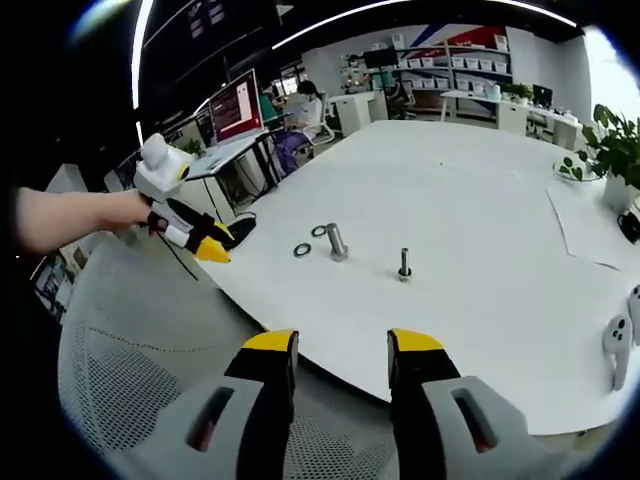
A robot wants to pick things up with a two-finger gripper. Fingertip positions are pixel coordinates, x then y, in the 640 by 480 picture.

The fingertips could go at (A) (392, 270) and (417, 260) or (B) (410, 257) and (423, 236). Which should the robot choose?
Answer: A

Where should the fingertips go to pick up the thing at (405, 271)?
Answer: [[393, 260], [417, 269]]

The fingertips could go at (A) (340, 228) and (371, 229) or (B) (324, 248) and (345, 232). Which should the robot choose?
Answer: B

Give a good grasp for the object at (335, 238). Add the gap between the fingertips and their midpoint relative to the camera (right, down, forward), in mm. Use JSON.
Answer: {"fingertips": [[323, 243], [349, 237]], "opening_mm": 44, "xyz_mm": [2, 1, 350]}

